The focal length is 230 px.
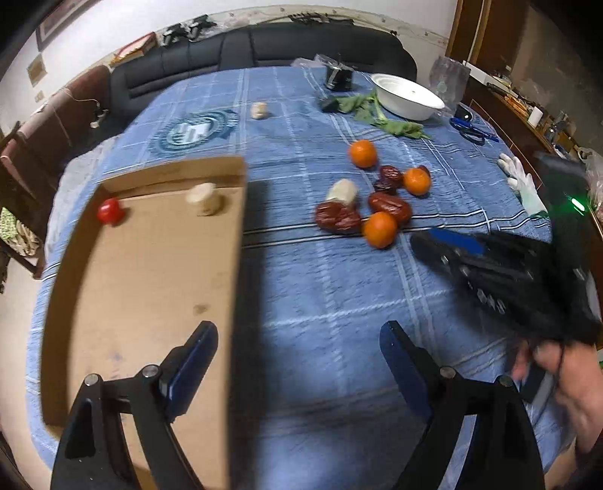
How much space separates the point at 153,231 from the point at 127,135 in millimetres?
284

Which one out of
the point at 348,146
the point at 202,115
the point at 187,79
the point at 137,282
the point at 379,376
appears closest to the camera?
the point at 379,376

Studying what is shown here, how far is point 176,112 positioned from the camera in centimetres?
33.4

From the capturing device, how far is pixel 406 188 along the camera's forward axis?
235 millimetres

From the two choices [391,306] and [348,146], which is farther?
[348,146]

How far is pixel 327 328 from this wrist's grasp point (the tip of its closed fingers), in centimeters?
4.8

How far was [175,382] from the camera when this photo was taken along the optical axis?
65mm

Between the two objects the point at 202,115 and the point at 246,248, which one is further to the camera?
the point at 202,115

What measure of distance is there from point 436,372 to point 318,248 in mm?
147

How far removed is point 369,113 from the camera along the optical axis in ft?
1.027

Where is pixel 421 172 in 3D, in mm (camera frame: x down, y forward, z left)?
(-98, 222, -140)

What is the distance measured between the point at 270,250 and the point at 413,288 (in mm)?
131

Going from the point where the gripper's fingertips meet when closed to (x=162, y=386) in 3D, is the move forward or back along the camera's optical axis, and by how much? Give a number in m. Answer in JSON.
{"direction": "back", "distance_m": 0.069}

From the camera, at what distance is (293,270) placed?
0.191m

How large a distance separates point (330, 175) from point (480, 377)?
261 mm

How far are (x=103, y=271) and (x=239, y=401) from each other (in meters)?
0.187

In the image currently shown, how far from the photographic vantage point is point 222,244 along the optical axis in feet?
0.649

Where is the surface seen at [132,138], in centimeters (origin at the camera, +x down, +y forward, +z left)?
(-21.6, 29.3, 29.5)

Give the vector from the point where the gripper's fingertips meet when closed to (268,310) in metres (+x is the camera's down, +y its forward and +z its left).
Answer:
(0.004, 0.044, 0.022)

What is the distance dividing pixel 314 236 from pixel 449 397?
0.170 m

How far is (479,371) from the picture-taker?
0.144 m

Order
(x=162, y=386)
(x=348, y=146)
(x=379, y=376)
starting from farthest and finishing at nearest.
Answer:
(x=348, y=146), (x=379, y=376), (x=162, y=386)

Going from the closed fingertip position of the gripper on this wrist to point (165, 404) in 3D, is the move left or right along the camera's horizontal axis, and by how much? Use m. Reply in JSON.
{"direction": "left", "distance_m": 0.044}

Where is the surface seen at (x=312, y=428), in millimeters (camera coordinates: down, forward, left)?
(119, 131, -11)

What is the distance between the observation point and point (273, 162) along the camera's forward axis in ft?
0.819

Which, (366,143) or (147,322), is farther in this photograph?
(366,143)

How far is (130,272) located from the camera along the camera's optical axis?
0.587ft
